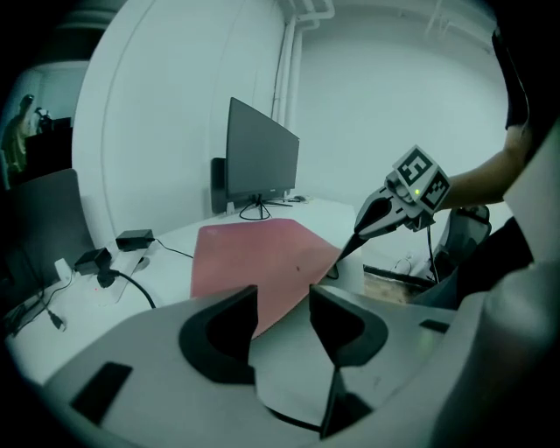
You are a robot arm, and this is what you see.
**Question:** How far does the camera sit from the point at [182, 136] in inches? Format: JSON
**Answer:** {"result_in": 15.7}

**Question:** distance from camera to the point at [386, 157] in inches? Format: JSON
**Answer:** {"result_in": 37.0}

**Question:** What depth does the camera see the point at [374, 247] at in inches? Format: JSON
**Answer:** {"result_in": 48.2}

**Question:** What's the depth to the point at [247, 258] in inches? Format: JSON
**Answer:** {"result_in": 12.6}

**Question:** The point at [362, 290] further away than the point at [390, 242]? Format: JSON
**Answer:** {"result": false}

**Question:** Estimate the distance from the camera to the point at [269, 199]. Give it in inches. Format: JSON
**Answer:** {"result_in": 37.5}

